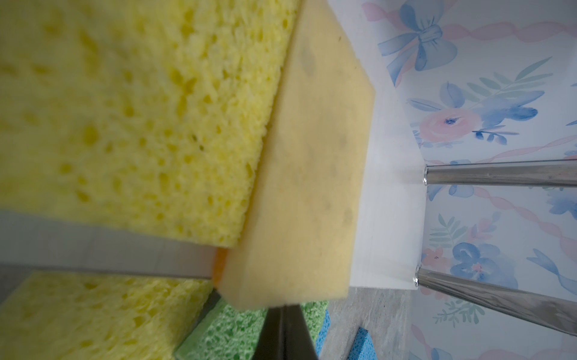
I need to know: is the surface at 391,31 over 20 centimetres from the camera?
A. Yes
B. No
A
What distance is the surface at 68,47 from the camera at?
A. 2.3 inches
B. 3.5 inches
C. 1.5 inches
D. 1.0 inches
C
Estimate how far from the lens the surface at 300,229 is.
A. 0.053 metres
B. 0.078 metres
B
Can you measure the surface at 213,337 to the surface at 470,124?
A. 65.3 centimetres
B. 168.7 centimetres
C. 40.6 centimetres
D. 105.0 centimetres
A
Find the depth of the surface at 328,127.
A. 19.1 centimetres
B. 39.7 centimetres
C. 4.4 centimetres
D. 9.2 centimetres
D
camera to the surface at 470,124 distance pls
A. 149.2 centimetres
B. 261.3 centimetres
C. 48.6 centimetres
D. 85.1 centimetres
C
